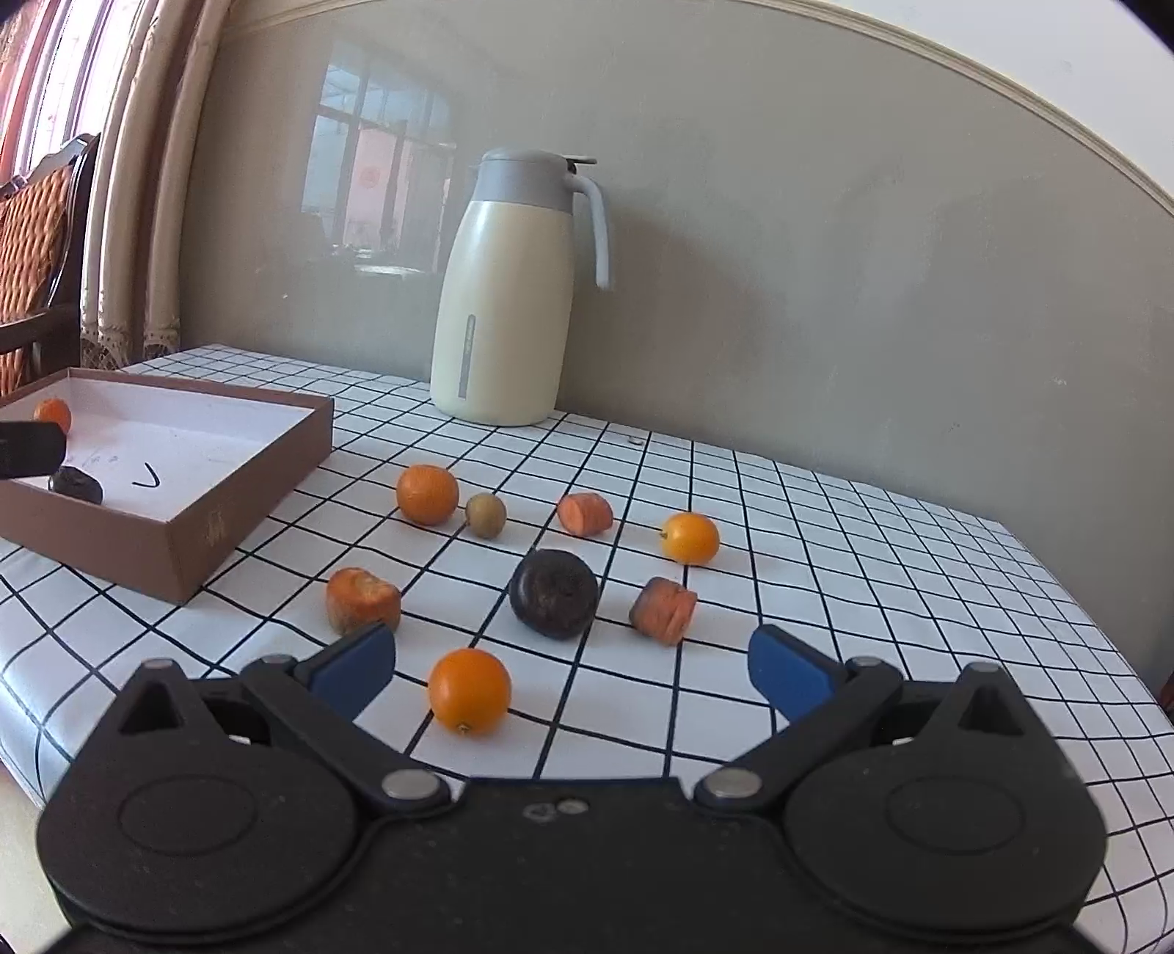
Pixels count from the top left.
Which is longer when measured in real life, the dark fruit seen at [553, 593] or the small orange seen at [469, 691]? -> the dark fruit
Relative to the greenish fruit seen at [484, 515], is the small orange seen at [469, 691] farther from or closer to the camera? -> closer
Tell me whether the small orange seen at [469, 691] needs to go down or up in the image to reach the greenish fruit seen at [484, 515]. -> up
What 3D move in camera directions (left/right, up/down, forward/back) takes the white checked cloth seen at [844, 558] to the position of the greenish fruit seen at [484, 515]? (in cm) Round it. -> left: 26 centimeters, up: 4 centimeters, back: 6 centimeters
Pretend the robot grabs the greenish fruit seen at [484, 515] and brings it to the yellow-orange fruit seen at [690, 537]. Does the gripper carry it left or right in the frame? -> right
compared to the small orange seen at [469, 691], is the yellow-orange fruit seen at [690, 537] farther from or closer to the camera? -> farther
